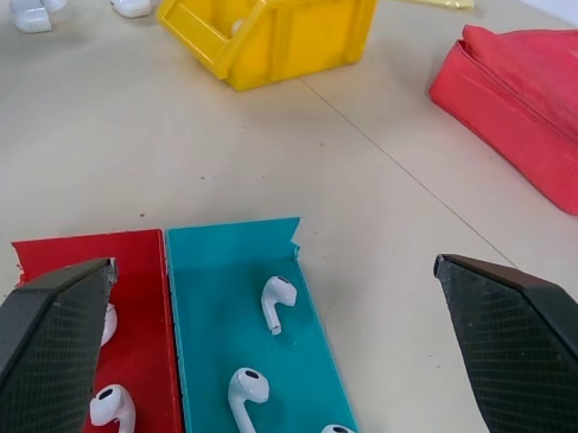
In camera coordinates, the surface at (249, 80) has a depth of 400 millimeters.
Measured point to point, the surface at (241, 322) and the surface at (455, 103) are 296 millimeters apart.
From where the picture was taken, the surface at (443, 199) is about 344 millimeters away.
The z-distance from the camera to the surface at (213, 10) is 456 millimeters.
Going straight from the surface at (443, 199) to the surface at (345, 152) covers 81 millimeters.
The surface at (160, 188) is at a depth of 309 millimeters.
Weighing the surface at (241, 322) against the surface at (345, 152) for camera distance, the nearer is the surface at (241, 322).
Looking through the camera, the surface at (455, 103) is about 426 millimeters away.
